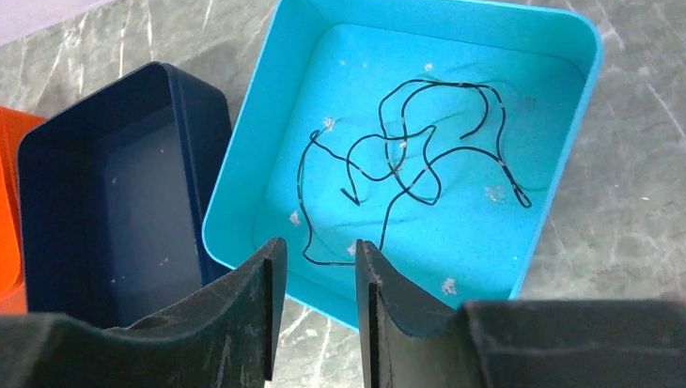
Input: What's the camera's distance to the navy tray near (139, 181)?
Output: Close to 14.3 in.
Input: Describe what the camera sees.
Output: A black gripper reaches in from the bottom of the view over a bright turquoise tray with a thin, dark, tangled cord in it. To the left are an empty navy tray and part of an orange one. They all rest on a grey, marbled surface.
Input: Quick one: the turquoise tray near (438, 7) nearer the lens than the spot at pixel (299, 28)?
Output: Yep
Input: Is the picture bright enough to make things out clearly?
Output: Yes, the scene is evenly and brightly lit, so things are easy to make out.
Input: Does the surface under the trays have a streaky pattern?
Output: Yes, it has a streaky, marble-like pattern.
